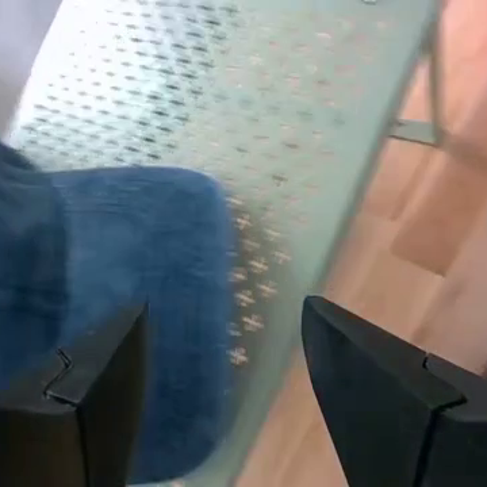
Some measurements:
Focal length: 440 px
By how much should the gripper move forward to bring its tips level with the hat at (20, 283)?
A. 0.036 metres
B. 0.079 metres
B. 0.079 metres
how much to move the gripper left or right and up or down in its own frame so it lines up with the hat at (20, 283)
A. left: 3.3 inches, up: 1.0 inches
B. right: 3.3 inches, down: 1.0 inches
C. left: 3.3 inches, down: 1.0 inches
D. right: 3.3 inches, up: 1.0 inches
C. left: 3.3 inches, down: 1.0 inches
